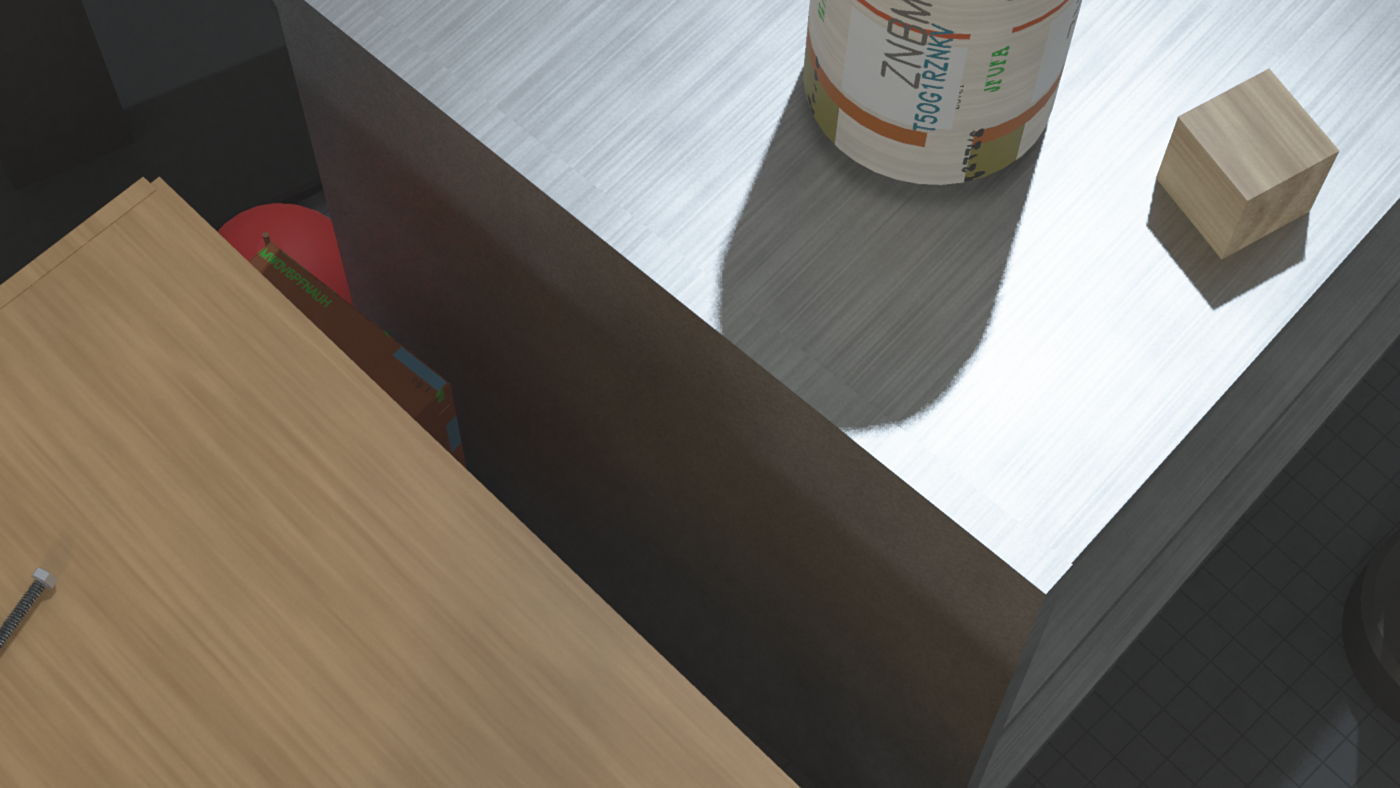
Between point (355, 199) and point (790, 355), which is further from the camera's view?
point (355, 199)

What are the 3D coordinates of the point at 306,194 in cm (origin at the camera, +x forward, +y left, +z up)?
(98.2, 17.1, 8.7)

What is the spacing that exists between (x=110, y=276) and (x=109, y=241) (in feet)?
0.039

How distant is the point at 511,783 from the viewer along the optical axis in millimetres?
588

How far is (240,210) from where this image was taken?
0.972 m

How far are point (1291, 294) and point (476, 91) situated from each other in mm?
240

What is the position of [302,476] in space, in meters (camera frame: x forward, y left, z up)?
(0.626, 0.110, -0.023)

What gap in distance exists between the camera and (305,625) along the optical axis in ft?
1.989

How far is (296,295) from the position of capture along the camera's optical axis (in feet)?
2.529

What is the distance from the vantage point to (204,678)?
599mm

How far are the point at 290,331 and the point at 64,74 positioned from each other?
0.335 m

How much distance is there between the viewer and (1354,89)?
26.18 inches

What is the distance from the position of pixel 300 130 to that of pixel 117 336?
0.360 m

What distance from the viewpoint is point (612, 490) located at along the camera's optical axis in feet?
2.606

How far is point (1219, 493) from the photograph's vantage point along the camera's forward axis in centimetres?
91.7

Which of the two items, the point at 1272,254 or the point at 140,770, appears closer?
the point at 140,770

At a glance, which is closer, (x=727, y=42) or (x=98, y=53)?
(x=727, y=42)
